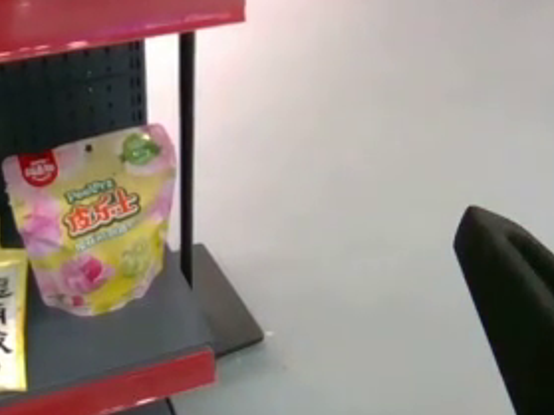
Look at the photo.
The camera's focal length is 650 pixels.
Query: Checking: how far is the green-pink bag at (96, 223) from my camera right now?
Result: Roughly 25.7 inches.
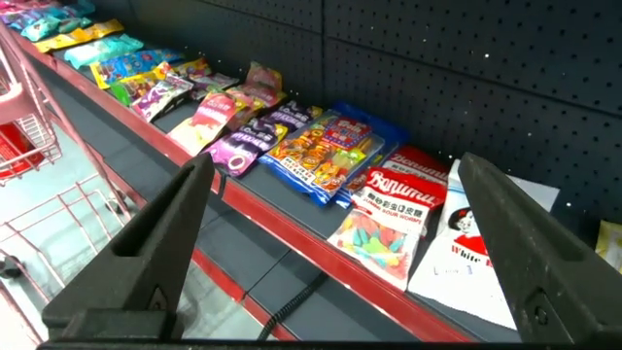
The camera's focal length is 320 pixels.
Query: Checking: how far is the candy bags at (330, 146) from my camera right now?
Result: Roughly 23.3 inches.
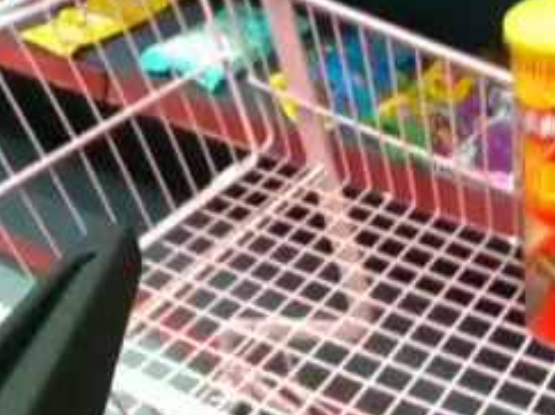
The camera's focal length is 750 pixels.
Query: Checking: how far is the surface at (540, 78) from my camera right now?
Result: Roughly 14.7 inches.
